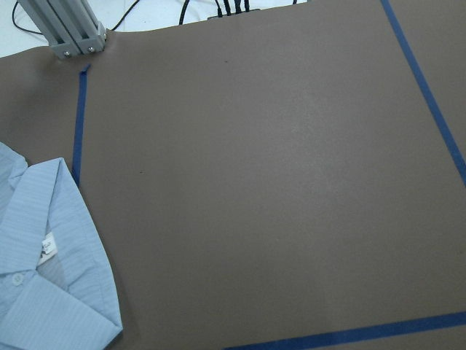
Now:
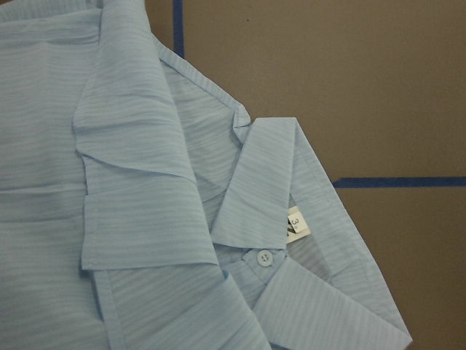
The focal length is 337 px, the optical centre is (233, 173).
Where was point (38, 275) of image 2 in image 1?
out of view
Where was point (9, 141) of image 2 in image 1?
out of view
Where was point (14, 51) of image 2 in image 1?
out of view
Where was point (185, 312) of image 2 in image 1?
out of view
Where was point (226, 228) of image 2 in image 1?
out of view
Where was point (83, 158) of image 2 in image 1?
out of view
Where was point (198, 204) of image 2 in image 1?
out of view
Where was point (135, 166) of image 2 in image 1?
out of view
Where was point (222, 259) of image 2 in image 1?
out of view
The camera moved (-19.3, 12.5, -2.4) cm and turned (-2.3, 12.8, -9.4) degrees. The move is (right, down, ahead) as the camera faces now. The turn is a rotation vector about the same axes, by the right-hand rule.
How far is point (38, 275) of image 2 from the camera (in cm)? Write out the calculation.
Match in image 1: out of view, so can't triangulate
Depth ~ 22.6 cm
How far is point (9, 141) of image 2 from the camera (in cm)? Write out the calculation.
Match in image 1: out of view, so can't triangulate
Depth ~ 26.5 cm
